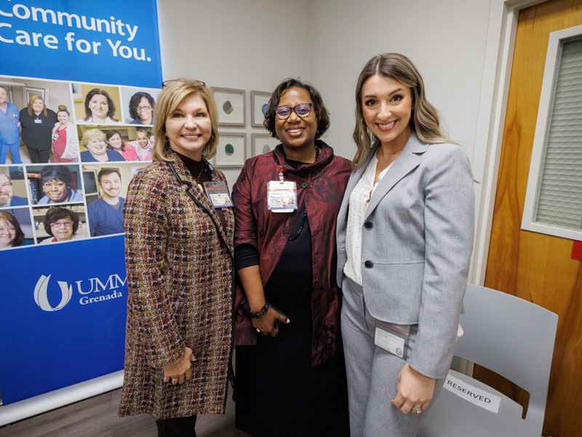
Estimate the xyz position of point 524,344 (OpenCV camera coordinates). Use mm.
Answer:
(978, 525, 1367)

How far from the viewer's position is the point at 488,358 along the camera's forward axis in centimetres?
151

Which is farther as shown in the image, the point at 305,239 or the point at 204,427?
the point at 204,427

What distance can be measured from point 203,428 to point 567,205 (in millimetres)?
2295

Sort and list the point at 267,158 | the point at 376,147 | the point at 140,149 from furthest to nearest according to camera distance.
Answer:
1. the point at 140,149
2. the point at 267,158
3. the point at 376,147

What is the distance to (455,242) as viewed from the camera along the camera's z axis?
910 mm

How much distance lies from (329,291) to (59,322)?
5.84ft

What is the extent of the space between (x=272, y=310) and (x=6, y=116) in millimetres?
1763

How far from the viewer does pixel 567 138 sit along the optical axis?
155 cm

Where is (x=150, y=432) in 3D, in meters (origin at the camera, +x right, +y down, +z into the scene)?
(-0.82, 1.25, 1.91)

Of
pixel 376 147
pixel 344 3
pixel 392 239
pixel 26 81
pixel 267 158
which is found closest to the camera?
pixel 392 239

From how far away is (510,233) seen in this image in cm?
180

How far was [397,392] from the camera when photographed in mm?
1004

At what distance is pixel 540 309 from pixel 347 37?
232 cm

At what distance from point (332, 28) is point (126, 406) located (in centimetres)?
298

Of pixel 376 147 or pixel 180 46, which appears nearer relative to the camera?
pixel 376 147

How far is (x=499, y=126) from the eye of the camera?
5.68 feet

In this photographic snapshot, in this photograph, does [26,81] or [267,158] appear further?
[26,81]

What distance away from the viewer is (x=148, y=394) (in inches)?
52.4

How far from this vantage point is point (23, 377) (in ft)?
6.62

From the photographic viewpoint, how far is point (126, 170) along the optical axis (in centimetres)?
217

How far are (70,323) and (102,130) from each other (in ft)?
4.08

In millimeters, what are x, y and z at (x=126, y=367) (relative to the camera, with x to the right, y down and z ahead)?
(-649, 588, 1293)
